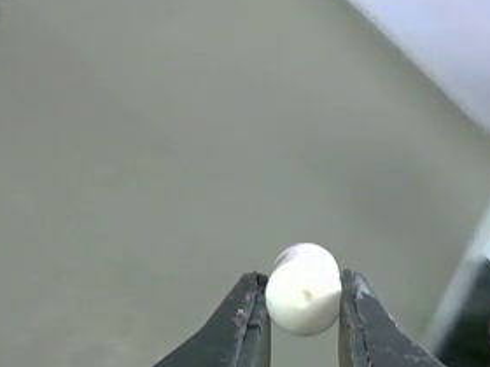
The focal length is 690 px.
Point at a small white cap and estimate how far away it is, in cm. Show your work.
Pixel: (305, 285)
Opposite edges: (266, 290), (342, 290)
Size in pixels = 342 - 266 = 76 px
Physical size ≈ 1.4 cm
Depth = focal length × physical size / size in pixels = 690 × 1.4 / 76 = 12.7 cm
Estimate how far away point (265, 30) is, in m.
0.706
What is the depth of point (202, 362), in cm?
9.5
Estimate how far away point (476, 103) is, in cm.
84.2
